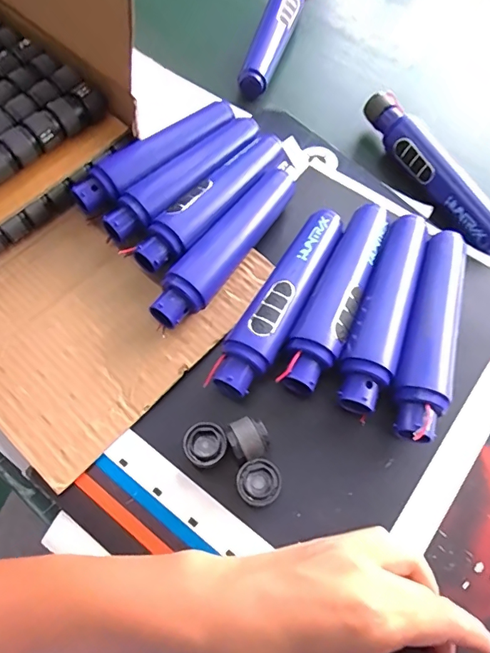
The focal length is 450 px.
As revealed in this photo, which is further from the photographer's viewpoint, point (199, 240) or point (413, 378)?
point (199, 240)

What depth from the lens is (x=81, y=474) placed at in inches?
12.41

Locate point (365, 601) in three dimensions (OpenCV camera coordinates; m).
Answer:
(0.061, 0.139, 0.225)

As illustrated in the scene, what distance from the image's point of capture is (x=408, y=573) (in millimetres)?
266

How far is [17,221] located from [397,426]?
0.351 meters

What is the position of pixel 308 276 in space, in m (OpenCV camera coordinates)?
(0.051, -0.040, 0.358)

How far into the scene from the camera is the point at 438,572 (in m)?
0.295

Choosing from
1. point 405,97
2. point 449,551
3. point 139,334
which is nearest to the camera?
point 449,551

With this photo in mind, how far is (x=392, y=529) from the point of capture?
304 millimetres

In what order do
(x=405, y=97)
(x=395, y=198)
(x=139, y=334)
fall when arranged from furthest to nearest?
1. (x=405, y=97)
2. (x=395, y=198)
3. (x=139, y=334)

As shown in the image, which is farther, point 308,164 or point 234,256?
point 308,164

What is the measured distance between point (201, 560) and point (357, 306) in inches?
8.09

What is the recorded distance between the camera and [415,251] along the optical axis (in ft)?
1.199

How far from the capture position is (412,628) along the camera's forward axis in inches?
8.64

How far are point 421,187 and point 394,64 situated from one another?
0.642 feet

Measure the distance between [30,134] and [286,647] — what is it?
1.366 feet

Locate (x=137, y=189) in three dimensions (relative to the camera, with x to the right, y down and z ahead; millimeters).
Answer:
(-91, -115, 380)

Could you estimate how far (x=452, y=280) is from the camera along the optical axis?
0.351 meters

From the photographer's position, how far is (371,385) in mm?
315

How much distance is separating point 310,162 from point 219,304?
178mm

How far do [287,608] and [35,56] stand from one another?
1.623 ft

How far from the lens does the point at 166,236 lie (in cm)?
35.9

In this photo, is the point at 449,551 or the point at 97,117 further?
the point at 97,117
